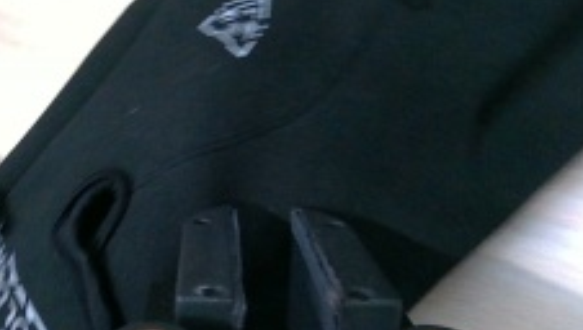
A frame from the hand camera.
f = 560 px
Input: the depth at the spot at pixel <313, 171>? (Unit: m) Roughly is fine. Use a full sentence.
Output: The spot at pixel <313, 171> appears at a camera distance of 0.10 meters.
Input: Depth of the spot located at <383, 70> from the viewer? (Unit: m) Roughly is fine. Use a full sentence.
Output: The z-distance from the camera to the spot located at <383, 70> is 0.10 meters.
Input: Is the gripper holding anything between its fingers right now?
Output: No, there is nothing plainly held between its open fingers.
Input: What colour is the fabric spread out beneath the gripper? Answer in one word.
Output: Black
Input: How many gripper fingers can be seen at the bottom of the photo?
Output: Two gripper fingers can be seen.
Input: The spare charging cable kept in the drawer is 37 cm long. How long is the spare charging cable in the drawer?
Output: 37 cm
Input: If I'm looking through this camera, how far away is the spot at pixel <184, 271>? (Unit: m) Roughly is fine. Use a full sentence.
Output: The camera's distance to the spot at pixel <184, 271> comes out to 0.07 meters.
